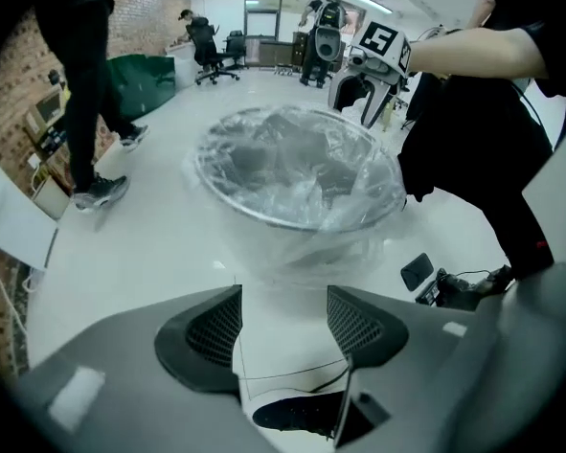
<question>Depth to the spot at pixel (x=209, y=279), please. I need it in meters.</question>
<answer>0.35 meters</answer>
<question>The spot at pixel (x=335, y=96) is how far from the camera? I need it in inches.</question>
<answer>8 inches</answer>
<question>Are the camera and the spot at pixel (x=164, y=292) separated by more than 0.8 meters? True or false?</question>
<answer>False</answer>
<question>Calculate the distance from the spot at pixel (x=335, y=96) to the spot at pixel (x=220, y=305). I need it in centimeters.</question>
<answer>35 centimeters</answer>
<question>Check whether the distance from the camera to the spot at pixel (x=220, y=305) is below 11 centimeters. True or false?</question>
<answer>True</answer>
